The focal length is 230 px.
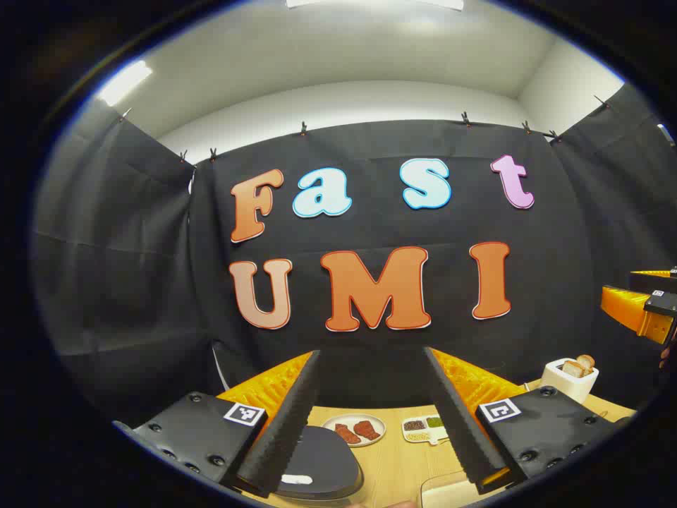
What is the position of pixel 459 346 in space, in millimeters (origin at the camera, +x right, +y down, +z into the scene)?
(400, 357, 623)

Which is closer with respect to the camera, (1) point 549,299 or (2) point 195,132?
(1) point 549,299

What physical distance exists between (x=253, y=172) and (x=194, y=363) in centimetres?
105.0

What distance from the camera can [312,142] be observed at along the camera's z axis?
0.954m

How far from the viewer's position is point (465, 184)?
0.714 metres

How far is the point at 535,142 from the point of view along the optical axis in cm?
64.3

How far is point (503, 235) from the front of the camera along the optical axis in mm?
634

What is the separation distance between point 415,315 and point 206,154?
4.912ft

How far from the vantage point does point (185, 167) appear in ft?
3.152

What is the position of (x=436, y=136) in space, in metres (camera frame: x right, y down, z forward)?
(0.417, -0.601, 0.809)

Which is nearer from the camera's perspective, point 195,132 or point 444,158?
point 444,158

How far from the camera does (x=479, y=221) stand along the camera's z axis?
670mm

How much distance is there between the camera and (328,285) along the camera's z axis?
777mm

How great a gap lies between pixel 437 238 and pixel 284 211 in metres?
0.600

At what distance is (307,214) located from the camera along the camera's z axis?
857 millimetres

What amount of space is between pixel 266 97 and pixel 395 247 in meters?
1.615

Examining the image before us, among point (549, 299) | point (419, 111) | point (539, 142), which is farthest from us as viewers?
point (419, 111)
